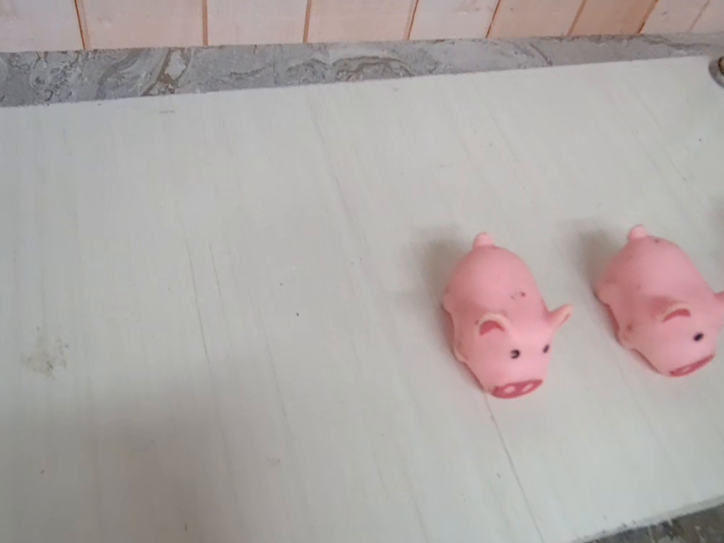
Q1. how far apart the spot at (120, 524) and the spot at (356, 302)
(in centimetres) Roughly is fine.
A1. 10

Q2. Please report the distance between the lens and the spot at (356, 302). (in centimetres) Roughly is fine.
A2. 20

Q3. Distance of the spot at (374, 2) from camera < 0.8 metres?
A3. Yes

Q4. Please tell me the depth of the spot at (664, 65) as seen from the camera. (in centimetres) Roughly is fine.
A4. 31

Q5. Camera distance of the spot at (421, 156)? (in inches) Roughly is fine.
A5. 10

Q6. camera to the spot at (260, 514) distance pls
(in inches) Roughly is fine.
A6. 6

